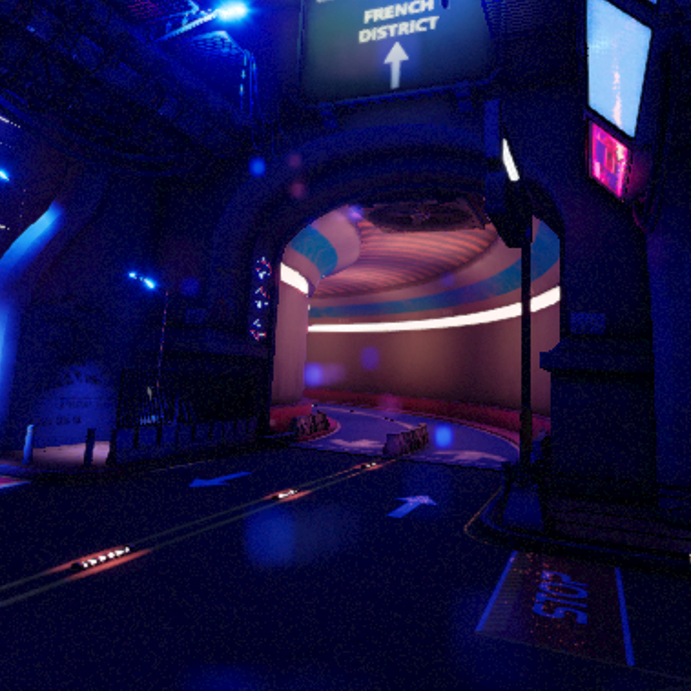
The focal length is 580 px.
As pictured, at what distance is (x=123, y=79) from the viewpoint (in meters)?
16.7

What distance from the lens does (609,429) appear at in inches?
664

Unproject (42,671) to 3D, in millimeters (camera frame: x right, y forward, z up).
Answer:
(-3106, 6344, -3289)

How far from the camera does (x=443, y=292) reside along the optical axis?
48.9 metres

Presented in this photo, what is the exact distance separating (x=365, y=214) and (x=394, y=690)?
2368 centimetres

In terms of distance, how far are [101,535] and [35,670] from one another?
196 inches

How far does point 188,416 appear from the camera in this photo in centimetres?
2028

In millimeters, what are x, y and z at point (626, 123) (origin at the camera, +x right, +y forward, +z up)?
(6050, 12198, 4843)

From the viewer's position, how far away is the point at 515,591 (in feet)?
31.3

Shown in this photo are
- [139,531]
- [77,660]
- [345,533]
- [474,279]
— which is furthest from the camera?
[474,279]

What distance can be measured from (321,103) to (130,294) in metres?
10.6

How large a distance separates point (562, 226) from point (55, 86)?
55.6ft

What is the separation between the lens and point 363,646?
7.38 m

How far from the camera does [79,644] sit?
274 inches

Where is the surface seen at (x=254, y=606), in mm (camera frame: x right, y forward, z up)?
(-1245, 8355, -3474)

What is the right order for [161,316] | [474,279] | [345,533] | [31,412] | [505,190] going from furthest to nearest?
[474,279] > [161,316] > [31,412] > [345,533] > [505,190]

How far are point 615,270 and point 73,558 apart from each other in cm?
1565

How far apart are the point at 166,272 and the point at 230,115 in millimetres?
7044

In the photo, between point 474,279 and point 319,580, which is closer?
point 319,580

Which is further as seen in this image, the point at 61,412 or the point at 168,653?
the point at 61,412

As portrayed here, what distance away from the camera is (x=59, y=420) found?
2036cm

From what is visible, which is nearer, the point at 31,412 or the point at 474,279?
the point at 31,412

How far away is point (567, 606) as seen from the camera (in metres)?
9.08
